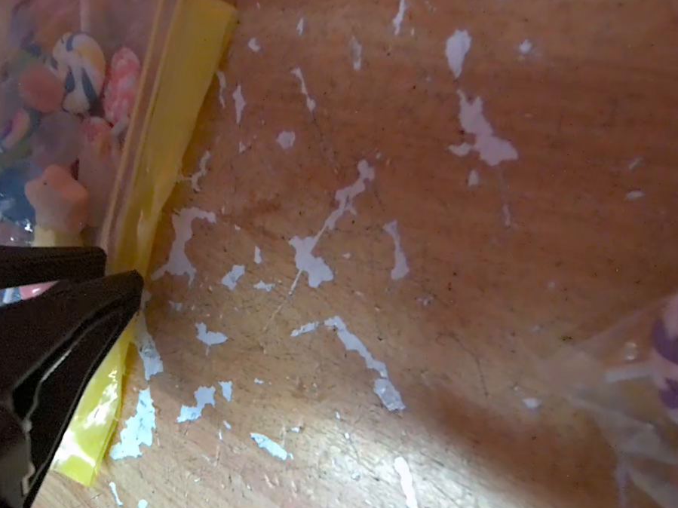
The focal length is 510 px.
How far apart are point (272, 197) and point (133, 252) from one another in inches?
2.35

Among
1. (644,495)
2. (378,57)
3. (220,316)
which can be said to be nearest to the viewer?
(644,495)

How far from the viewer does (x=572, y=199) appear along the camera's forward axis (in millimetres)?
122

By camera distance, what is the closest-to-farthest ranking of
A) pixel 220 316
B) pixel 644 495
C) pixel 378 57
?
pixel 644 495 < pixel 378 57 < pixel 220 316

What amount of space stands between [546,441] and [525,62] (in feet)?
0.269

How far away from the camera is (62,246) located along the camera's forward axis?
0.178 m

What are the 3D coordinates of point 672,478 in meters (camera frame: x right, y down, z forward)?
(0.061, 0.039, 0.098)

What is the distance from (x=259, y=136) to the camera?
16.1 cm

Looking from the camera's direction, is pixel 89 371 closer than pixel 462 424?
No

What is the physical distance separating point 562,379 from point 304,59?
10.6 cm

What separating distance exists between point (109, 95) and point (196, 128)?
0.032m

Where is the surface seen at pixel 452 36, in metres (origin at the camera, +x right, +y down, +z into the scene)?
(0.026, -0.048, 0.135)

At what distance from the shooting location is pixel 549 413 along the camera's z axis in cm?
12.3

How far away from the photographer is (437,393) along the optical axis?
135mm

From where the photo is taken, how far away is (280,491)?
15.7 centimetres

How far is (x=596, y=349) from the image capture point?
4.39 inches

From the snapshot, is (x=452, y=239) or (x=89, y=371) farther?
(x=89, y=371)

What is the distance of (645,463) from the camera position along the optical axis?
102mm

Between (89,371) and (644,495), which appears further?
(89,371)

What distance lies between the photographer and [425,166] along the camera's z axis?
13.7 cm

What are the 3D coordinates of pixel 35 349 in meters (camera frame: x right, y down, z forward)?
(-0.081, 0.024, 0.125)

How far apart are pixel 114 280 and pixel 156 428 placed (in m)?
0.060

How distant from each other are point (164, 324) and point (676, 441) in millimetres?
152
